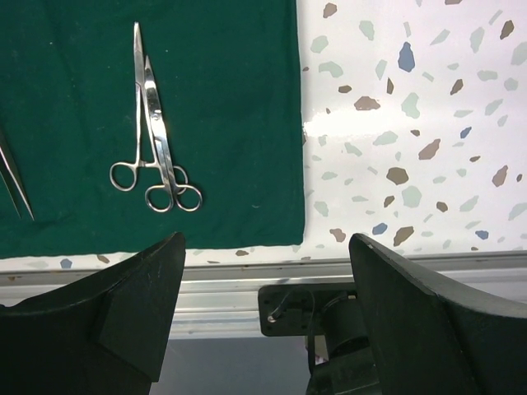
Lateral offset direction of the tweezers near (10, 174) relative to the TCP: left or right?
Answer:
left
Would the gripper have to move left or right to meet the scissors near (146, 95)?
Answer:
left
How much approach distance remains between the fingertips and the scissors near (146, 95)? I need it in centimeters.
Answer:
15.1cm
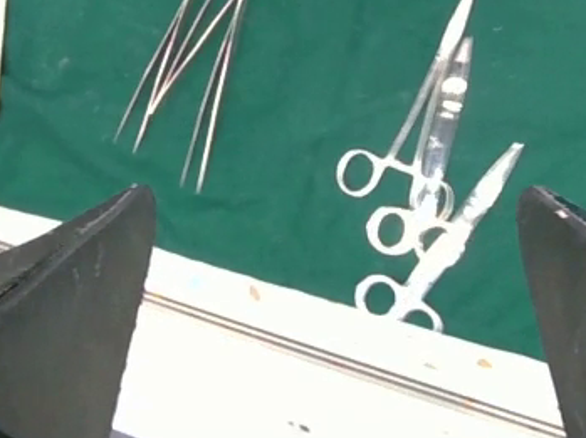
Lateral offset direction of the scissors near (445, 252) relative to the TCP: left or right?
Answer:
right
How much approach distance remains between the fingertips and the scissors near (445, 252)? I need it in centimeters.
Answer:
11.2cm
